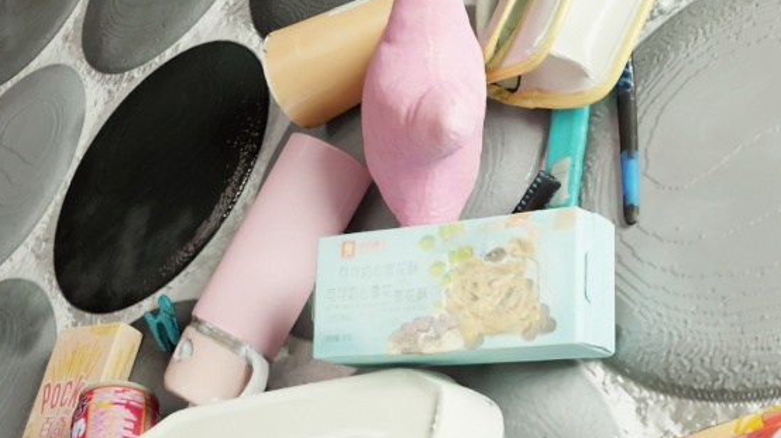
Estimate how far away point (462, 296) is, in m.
0.71
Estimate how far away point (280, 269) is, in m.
0.85
